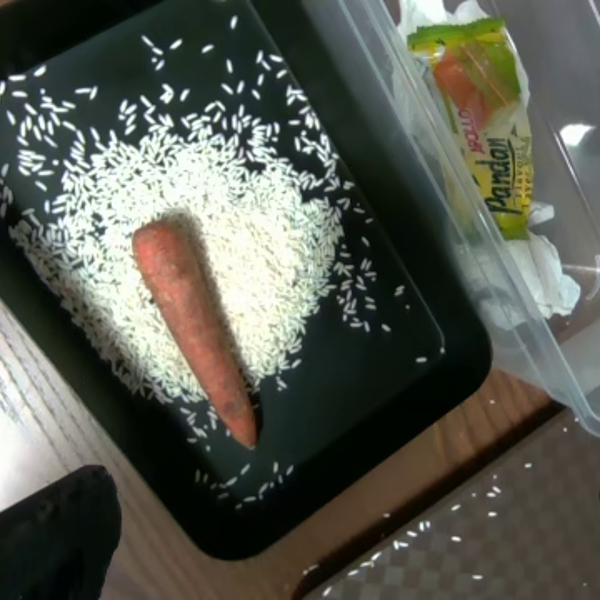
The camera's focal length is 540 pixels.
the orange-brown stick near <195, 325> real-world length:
12.0 centimeters
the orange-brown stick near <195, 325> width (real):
2.3 centimeters
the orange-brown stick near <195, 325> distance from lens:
26.8 centimeters
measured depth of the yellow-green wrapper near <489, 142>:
28.8 centimeters
